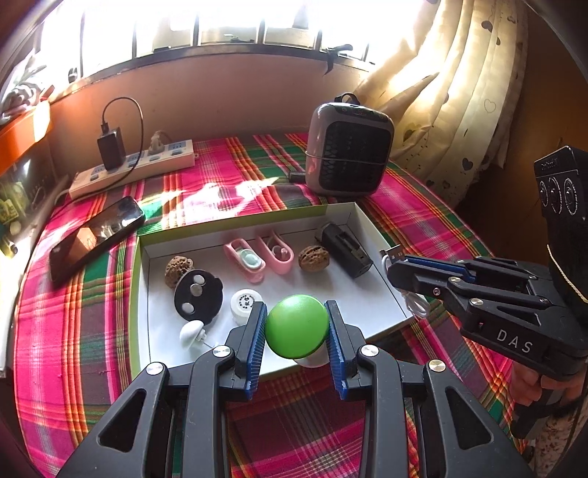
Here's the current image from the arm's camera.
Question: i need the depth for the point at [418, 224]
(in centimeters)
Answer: 31.1 cm

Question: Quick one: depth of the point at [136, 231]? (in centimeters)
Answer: 23.0 cm

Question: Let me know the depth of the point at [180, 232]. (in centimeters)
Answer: 19.9 cm

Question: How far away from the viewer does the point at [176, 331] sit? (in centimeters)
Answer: 16.3 cm

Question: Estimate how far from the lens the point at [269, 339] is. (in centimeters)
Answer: 10.2 cm

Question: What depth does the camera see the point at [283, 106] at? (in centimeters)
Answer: 45.6 cm

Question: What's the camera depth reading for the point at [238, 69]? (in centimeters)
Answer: 35.7 cm

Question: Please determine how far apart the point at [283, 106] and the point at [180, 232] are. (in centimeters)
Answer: 41.8 cm

